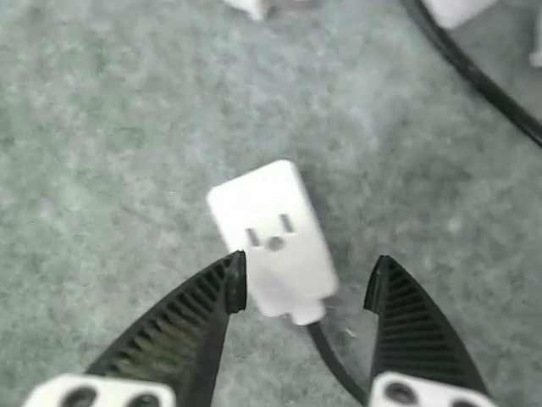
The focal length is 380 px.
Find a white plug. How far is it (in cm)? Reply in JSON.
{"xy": [262, 211], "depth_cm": 13.2}
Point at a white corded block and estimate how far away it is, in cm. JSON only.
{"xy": [450, 13], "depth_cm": 14.0}
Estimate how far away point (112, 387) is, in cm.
7.2
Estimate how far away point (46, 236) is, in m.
0.15
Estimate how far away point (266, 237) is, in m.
0.13
